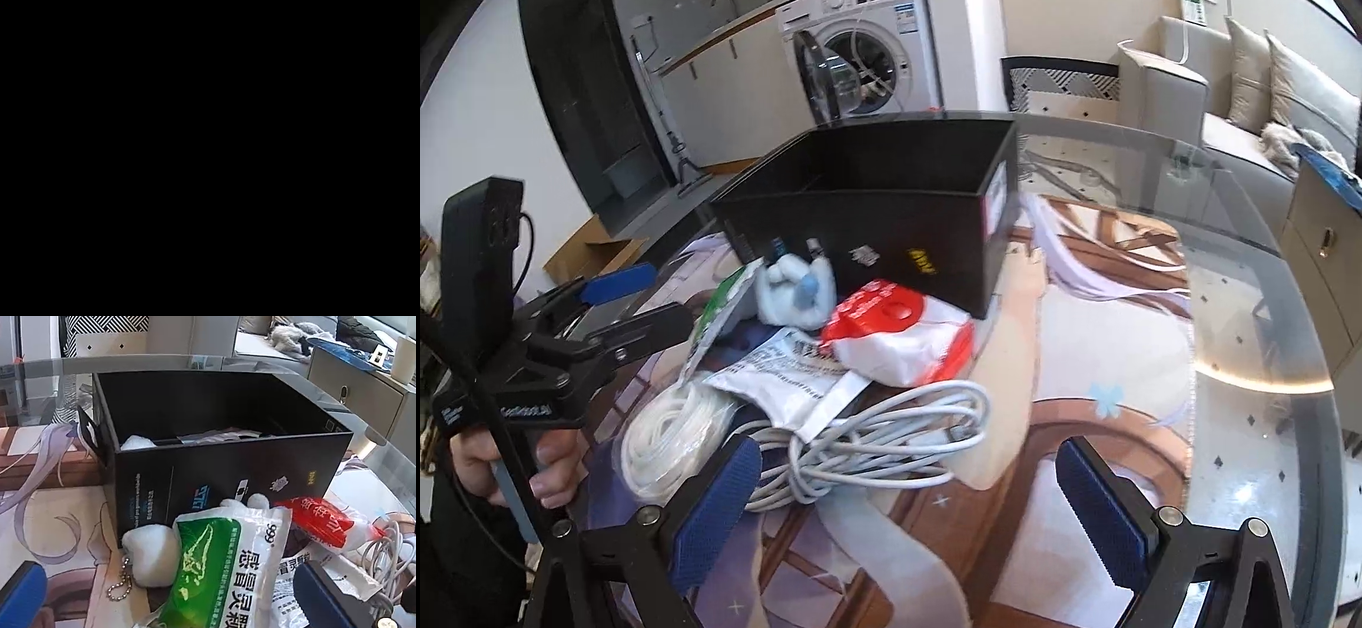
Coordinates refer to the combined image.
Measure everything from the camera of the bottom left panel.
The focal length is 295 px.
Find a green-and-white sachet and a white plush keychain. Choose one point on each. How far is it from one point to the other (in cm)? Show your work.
Green-and-white sachet: at (221, 581), depth ≈ 13.2 cm
White plush keychain: at (151, 554), depth ≈ 15.9 cm
Difference across the image ≈ 3.5 cm
Depth difference = 15.9 - 13.2 = 2.7 cm
Straight-line distance = √(difference across the image² + depth difference²) = √(3.5² + 2.7²) = 4.4 cm
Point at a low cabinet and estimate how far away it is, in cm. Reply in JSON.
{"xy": [389, 408], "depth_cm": 64.4}
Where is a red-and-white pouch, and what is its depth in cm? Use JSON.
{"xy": [322, 521], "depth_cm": 17.1}
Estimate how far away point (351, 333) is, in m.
1.402
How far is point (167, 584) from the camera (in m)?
0.160
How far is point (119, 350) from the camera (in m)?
1.638
